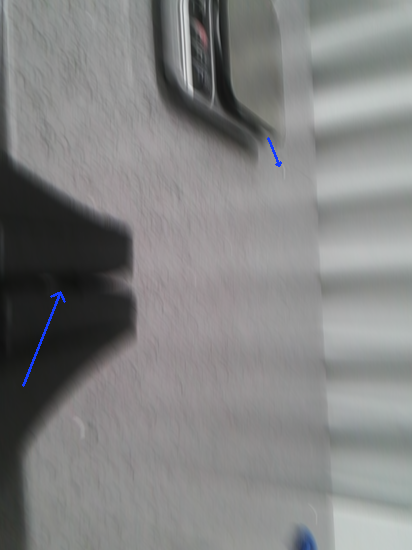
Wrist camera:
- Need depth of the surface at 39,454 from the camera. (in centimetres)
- 20.5cm.
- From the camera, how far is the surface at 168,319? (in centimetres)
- 31.0cm.
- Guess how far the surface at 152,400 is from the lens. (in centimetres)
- 28.9cm.
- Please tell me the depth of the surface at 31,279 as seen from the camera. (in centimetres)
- 7.1cm.
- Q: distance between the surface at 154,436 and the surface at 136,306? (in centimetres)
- 9.2cm.
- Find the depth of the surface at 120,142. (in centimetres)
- 26.9cm.
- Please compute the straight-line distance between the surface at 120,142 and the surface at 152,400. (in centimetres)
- 17.2cm.
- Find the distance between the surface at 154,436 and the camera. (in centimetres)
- 29.1cm.
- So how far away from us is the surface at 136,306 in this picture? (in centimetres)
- 27.4cm.
